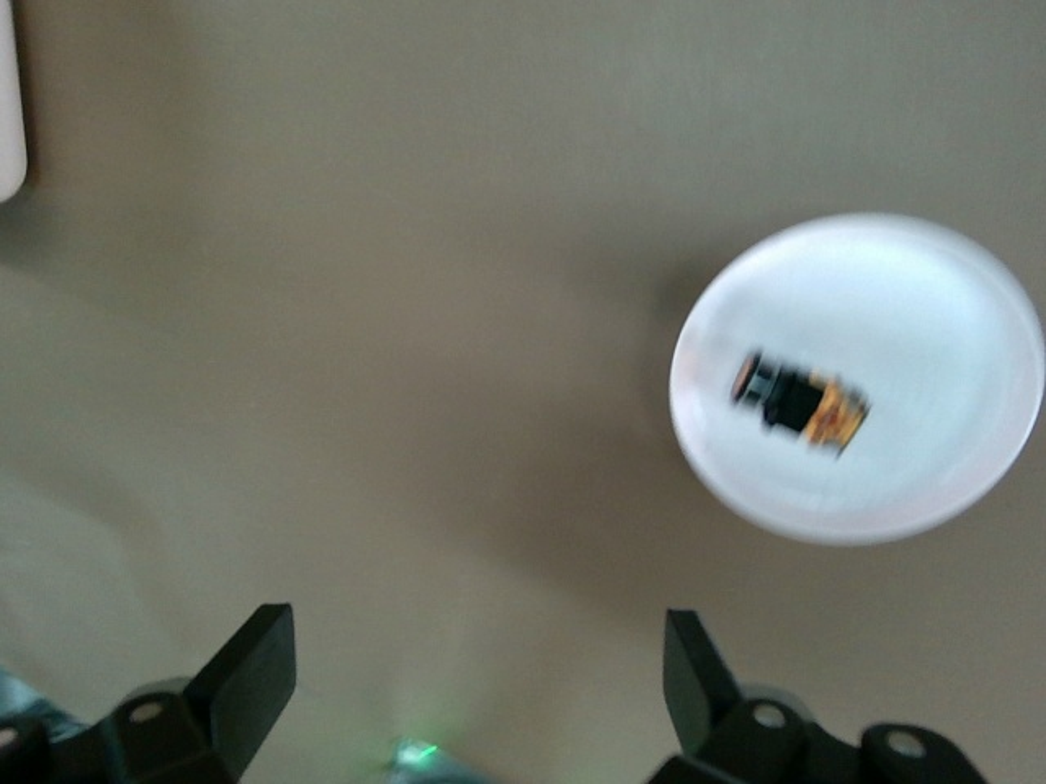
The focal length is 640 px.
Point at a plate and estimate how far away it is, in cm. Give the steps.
Location: (891, 338)
Opposite edges: (857, 214), (857, 543)
Size in the image = 543 - 214 = 329 px
True size ≈ 18.7 cm
Distance from the camera = focal length × true size / size in the image = 640 × 18.7 / 329 = 36.4 cm
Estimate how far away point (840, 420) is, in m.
0.34
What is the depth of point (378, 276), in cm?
43.4
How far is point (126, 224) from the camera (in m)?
0.49
